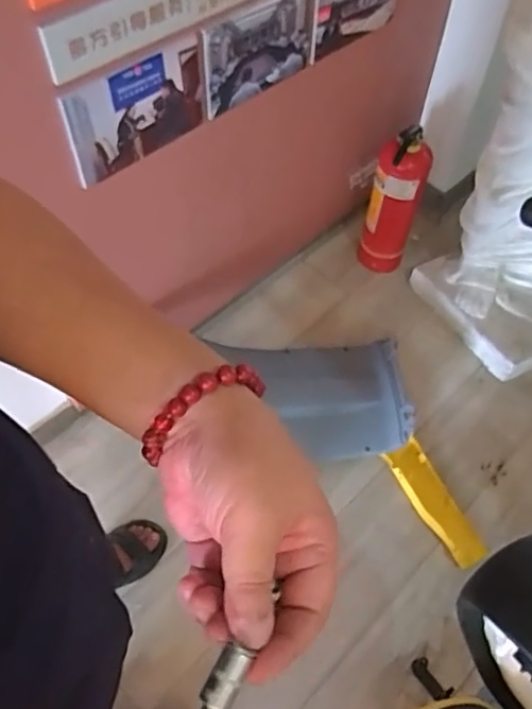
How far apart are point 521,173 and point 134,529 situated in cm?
107.8

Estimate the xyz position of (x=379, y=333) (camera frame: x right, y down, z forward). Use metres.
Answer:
(0.302, -0.056, 1.604)

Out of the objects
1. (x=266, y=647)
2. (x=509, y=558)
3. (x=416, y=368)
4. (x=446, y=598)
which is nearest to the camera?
(x=266, y=647)

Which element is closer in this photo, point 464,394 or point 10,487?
point 10,487

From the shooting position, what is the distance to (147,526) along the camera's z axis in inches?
51.59

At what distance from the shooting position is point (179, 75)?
0.987 metres

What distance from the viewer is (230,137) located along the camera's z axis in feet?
3.840

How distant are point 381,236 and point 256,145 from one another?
511 mm

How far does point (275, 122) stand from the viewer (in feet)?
4.055

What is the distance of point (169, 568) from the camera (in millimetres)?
1307

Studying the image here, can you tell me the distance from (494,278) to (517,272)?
58 millimetres

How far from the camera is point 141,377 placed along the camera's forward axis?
1.017ft

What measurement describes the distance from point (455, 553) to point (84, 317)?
116.3cm

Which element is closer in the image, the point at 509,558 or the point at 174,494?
the point at 174,494

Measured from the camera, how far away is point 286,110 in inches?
48.67

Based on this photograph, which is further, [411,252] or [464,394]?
[411,252]

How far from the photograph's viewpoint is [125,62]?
899 mm

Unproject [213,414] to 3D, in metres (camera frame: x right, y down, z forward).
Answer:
(-0.024, 0.028, 0.287)

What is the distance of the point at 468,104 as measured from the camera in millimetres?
1501

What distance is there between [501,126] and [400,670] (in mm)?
1082

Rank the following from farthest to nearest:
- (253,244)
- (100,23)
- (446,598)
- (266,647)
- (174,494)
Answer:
1. (253,244)
2. (446,598)
3. (100,23)
4. (174,494)
5. (266,647)

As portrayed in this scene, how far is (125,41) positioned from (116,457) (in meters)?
0.895

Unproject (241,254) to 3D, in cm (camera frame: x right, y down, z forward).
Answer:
(-5.3, -22.9, 139.0)
